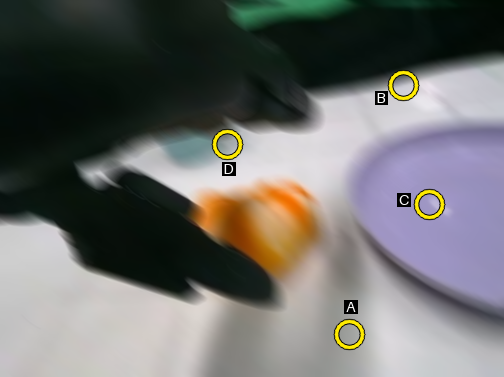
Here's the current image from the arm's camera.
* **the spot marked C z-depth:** 24.3 cm
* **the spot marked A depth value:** 17.9 cm
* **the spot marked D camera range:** 42.0 cm
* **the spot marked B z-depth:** 47.2 cm
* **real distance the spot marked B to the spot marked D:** 28.7 cm
